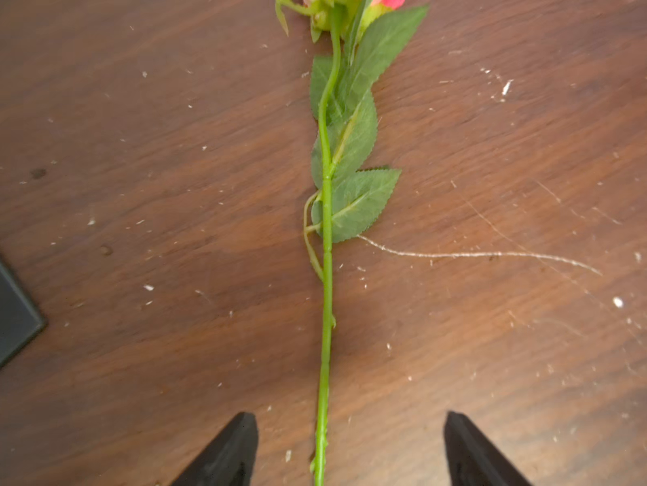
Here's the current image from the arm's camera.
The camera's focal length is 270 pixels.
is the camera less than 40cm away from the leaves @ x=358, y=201 Yes.
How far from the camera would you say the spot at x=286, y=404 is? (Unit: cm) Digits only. 14.4
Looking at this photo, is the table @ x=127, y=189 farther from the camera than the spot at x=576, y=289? Yes.
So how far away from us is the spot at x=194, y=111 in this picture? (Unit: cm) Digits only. 18.4
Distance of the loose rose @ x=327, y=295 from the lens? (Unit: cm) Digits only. 14.9
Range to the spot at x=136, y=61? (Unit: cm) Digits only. 19.4
